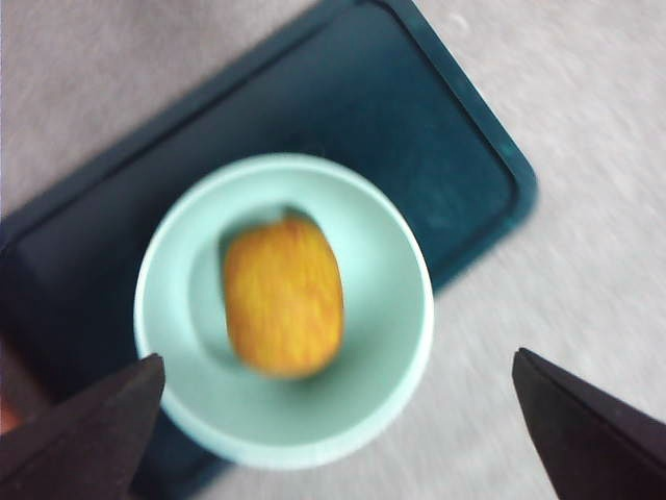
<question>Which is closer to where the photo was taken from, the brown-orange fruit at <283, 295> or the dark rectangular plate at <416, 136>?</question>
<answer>the brown-orange fruit</answer>
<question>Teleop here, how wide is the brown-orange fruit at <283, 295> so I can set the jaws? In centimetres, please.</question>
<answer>5.3 centimetres</answer>
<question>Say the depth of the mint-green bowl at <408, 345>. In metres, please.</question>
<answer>0.213 metres</answer>
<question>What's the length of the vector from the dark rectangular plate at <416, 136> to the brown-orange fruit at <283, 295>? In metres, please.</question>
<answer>0.123 metres</answer>
